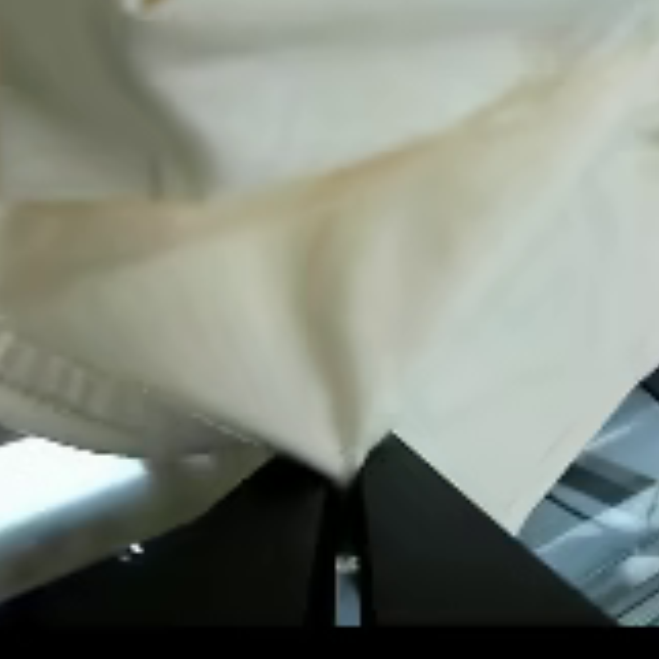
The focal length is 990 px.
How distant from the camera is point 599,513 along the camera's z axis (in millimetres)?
402

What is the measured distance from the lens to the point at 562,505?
0.381 meters

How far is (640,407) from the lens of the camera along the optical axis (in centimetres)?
38.1

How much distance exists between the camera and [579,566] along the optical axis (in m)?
0.415

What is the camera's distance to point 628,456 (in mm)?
394
